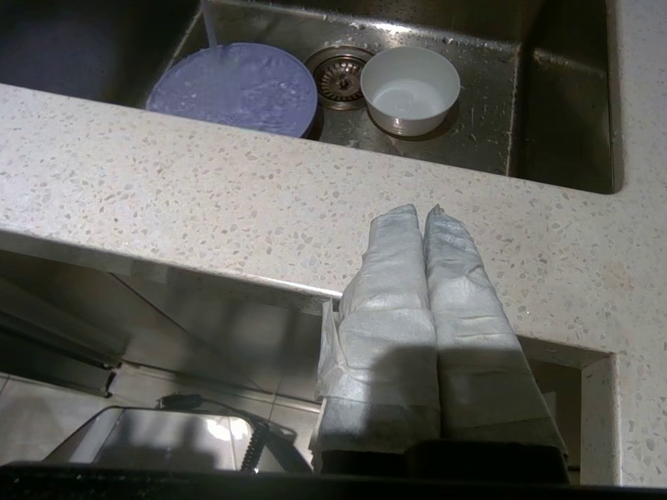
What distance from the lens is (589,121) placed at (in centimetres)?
33.0

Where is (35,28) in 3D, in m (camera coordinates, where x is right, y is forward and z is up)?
(-0.282, 0.454, 0.211)

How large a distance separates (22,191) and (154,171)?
3.10 inches

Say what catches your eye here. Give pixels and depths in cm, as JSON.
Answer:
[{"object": "counter", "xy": [137, 187], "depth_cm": 28.3}, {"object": "small white bowl", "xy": [409, 89], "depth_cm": 58.0}, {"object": "pale lavender plate", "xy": [234, 89], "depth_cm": 55.6}]

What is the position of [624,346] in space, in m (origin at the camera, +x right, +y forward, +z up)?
(0.152, 0.219, -0.050)

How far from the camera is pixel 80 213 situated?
0.278m

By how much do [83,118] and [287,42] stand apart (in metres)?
0.406

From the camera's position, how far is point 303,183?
0.275m

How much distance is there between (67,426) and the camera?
42.71 inches

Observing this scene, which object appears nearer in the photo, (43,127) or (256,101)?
(43,127)

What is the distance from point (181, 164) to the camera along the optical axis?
287 millimetres

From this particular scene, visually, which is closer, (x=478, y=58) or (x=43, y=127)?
(x=43, y=127)

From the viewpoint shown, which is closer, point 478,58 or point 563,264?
point 563,264

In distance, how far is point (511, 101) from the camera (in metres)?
0.575

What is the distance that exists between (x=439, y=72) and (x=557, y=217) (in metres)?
0.378

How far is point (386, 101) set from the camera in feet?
1.890

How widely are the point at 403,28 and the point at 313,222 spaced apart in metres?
0.495

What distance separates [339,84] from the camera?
1.981 ft
